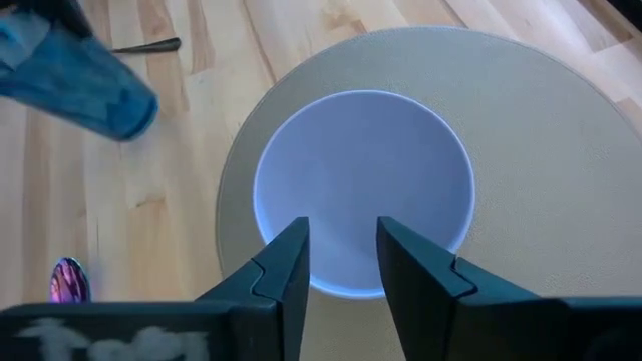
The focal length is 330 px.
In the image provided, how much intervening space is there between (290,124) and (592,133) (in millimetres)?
262

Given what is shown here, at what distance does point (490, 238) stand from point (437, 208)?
0.06m

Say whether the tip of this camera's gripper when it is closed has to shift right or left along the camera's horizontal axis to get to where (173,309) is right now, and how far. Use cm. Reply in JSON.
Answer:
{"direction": "left", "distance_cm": 2.6}

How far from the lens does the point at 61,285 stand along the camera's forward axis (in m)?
0.28

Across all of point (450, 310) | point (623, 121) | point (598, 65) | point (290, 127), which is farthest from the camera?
point (598, 65)

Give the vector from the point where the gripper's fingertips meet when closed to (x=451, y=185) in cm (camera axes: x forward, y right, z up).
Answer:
(11.8, 8.1, 1.4)

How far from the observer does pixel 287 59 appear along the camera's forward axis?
37.4 centimetres

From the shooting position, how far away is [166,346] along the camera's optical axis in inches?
1.41

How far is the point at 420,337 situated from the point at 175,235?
0.950 ft

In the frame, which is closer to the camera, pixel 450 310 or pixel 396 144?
pixel 450 310

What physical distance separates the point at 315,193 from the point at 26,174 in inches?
13.79

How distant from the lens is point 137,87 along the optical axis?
329 mm

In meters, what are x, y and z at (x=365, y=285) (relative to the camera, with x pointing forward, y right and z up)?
(0.231, 0.032, -0.075)

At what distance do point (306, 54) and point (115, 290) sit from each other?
31.0 centimetres

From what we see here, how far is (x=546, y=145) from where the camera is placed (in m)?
0.29

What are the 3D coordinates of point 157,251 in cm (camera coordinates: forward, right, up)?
(31.3, -15.5, -7.0)

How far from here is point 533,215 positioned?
0.875 feet

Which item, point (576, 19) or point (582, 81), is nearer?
point (582, 81)

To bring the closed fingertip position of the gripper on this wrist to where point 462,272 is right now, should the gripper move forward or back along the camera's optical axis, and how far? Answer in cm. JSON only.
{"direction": "back", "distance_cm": 3.9}

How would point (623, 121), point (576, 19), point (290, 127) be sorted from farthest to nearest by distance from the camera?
1. point (576, 19)
2. point (623, 121)
3. point (290, 127)

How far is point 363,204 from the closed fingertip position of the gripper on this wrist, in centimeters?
17.7

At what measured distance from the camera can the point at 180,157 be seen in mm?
348

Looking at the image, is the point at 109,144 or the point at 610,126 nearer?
the point at 610,126

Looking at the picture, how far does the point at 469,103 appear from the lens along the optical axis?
12.35 inches

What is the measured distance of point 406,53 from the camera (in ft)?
1.14

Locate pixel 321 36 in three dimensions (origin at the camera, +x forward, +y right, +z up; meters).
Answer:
(0.377, 0.002, 0.164)

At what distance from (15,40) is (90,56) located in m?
0.05
